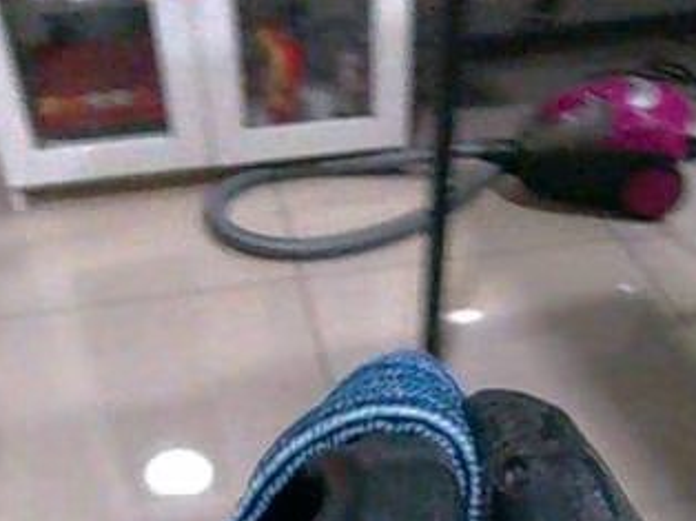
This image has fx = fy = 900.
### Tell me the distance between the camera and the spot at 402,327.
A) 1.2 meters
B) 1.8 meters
A

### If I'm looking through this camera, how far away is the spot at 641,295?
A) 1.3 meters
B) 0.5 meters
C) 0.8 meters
A

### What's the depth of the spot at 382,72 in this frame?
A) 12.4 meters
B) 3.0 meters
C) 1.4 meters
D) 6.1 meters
C

